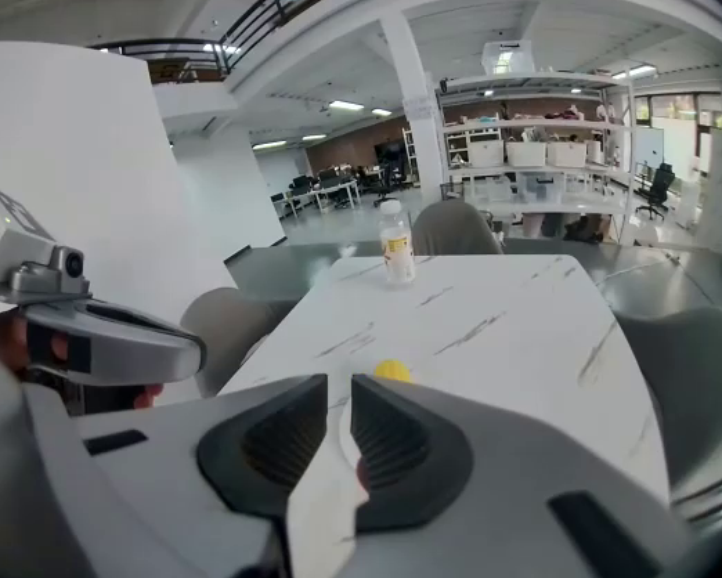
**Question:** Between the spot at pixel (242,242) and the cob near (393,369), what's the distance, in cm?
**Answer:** around 458 centimetres

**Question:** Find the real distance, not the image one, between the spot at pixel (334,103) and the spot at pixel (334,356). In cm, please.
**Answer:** around 482 centimetres

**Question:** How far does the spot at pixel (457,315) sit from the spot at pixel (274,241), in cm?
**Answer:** around 493 centimetres

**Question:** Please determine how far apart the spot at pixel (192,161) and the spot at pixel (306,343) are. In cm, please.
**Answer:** around 456 centimetres

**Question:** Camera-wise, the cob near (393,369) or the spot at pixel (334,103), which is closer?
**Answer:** the cob near (393,369)

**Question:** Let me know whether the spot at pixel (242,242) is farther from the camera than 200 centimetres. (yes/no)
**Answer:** yes

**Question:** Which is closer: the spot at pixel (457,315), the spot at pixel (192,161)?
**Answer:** the spot at pixel (457,315)

